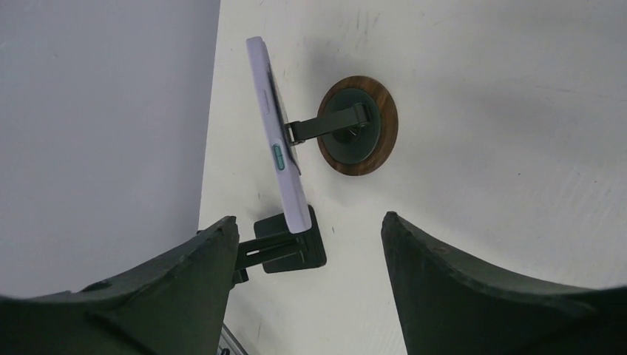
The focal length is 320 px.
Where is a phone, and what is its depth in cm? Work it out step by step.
Location: (268, 97)
Edge pixels: (256, 37), (301, 232)
Apparent span = sqrt((301 - 256)^2 + (232 - 37)^2) = 200 px
Physical span: about 13.9 cm
Depth = focal length * physical span / apparent span = 320 * 13.9 / 200 = 22.2 cm
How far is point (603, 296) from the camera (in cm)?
3.9
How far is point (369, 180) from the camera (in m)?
0.295
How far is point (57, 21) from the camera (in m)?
0.375
